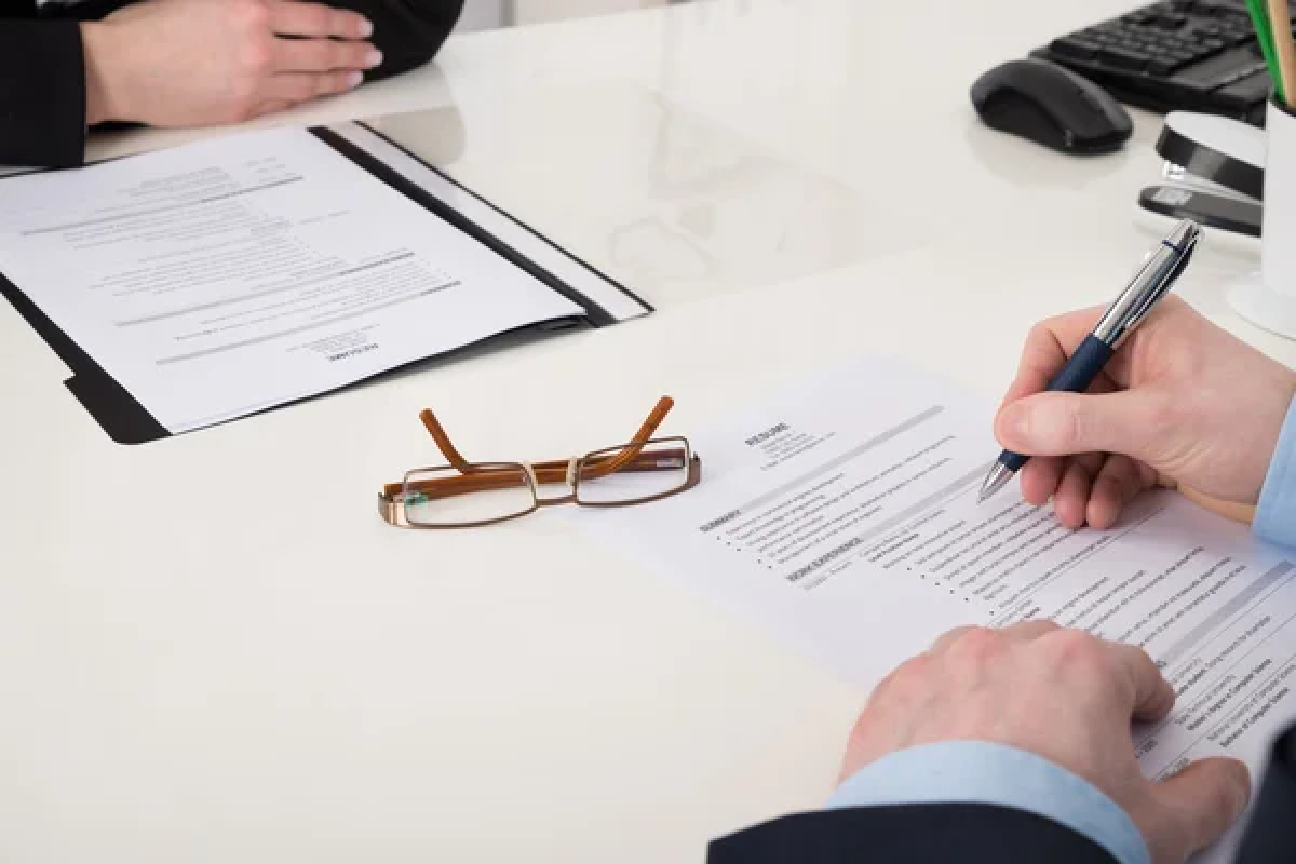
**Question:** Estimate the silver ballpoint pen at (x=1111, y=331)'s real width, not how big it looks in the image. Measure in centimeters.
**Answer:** 1.2 cm

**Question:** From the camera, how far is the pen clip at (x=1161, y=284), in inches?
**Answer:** 35.4 in

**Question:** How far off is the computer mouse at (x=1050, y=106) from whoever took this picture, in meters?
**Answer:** 1.218 m

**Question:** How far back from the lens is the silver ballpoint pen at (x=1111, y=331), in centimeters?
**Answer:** 89.4 cm

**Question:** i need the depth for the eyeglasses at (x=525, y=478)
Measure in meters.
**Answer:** 0.879 m

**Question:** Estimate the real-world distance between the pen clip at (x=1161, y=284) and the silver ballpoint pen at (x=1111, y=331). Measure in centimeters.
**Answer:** 2.8 cm

